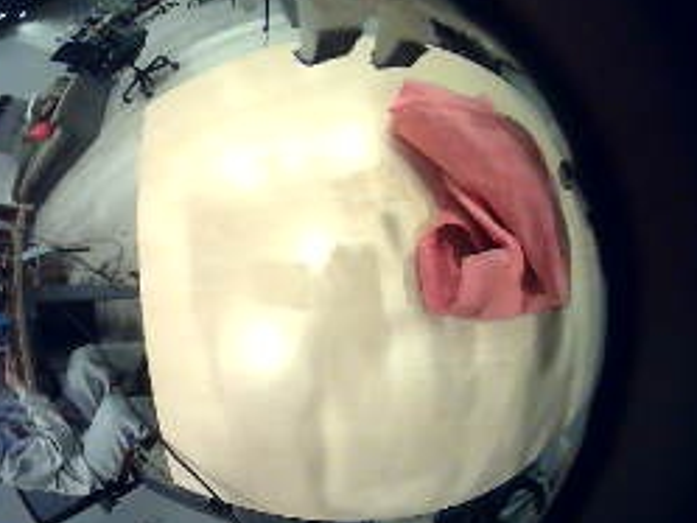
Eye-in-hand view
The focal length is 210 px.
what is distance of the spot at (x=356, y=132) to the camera 25.4 cm
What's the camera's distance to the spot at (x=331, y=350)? 21.1 cm
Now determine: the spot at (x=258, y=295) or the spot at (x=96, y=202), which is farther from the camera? The spot at (x=96, y=202)
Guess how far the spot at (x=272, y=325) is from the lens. 20.8 cm
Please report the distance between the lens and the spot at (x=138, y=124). 105.2 cm
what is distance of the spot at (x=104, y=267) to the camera 82.1 cm
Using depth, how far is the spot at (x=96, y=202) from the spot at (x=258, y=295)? 212.7 cm
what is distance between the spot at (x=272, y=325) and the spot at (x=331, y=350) 6.8 cm
